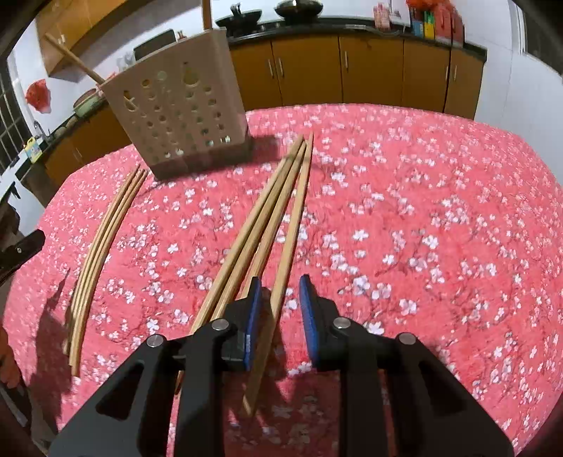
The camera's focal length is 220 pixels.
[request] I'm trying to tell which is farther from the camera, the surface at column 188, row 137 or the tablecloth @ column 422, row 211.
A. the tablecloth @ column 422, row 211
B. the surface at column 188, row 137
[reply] B. the surface at column 188, row 137
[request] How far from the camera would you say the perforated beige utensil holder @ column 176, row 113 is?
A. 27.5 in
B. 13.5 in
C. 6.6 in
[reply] C. 6.6 in
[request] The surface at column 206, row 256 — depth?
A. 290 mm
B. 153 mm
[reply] B. 153 mm
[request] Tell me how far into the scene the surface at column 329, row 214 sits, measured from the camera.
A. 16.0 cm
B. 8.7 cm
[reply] A. 16.0 cm
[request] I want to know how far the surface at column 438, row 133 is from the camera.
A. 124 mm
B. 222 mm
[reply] B. 222 mm
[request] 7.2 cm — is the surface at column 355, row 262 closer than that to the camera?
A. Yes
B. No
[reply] B. No
